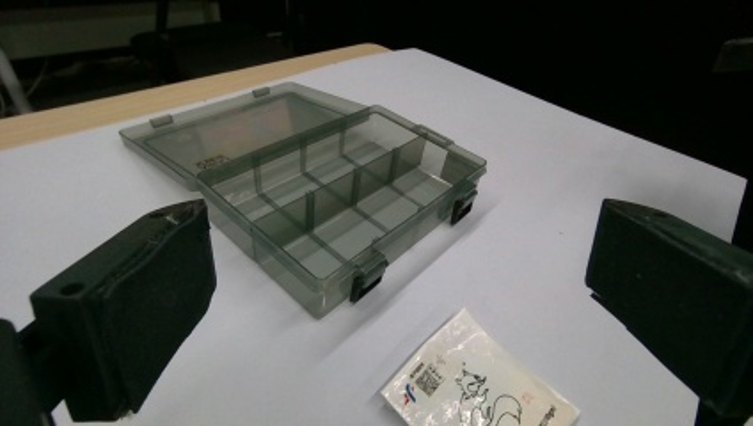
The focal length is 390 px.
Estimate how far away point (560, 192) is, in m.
0.39
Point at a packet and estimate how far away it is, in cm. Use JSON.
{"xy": [460, 386], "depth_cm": 21.7}
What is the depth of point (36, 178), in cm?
29.6
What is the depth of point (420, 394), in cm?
20.9
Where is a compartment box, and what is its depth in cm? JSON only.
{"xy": [331, 197], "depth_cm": 29.3}
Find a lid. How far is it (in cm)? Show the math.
Position in the image: (189, 141)
Opposite edges: (151, 160), (356, 103)
Span in pixels = √((356 − 151)² + (160 − 103)²) = 213 px
Physical span ≈ 20.6 cm
Distance from the camera = focal length × physical span / span in pixels = 390 × 20.6 / 213 = 37.7 cm
